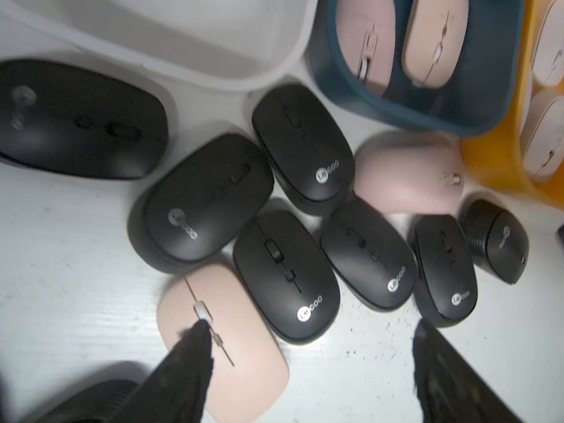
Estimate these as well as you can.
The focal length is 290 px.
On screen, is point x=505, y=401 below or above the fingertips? below
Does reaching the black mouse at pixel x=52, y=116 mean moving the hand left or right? left
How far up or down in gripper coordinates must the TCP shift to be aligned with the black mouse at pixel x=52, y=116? up by 4.2 cm
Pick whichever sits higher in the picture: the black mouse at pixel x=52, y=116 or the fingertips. the black mouse at pixel x=52, y=116
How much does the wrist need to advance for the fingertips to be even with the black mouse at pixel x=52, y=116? 8.6 cm
